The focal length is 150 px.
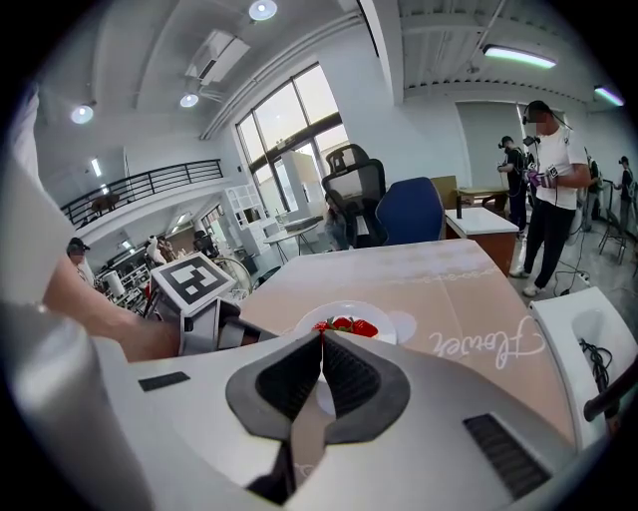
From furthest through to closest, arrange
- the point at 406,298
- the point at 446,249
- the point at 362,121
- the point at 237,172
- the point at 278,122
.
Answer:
the point at 237,172, the point at 278,122, the point at 362,121, the point at 446,249, the point at 406,298

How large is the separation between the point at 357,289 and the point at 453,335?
0.197 m

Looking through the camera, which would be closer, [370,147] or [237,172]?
[370,147]

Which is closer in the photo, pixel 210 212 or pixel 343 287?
pixel 343 287

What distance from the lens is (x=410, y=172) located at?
2.690m

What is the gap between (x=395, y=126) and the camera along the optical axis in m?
2.364

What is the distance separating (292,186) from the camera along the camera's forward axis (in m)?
2.879

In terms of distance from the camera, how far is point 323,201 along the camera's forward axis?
362.7 centimetres

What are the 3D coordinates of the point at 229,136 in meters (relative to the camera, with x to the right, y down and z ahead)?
(-3.163, -4.060, 3.861)

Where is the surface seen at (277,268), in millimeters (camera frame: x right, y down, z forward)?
(-652, 205, 2134)

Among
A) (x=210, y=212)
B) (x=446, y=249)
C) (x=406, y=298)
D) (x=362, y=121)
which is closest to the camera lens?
(x=406, y=298)

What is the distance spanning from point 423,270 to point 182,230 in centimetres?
835.6

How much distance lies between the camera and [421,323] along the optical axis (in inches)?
7.44

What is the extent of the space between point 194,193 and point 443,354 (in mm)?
5843

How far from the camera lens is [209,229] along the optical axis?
231.86 inches

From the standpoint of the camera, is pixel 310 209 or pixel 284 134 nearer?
pixel 310 209

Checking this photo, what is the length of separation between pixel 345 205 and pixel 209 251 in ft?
13.088

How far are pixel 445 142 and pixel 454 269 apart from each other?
11.985 ft

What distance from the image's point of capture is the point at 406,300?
0.788 feet

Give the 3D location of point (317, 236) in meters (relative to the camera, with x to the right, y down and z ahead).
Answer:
(-0.109, -0.430, 3.386)

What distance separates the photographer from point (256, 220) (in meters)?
4.076

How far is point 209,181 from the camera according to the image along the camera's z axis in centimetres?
402.5

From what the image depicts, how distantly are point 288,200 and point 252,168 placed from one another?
1.760 meters
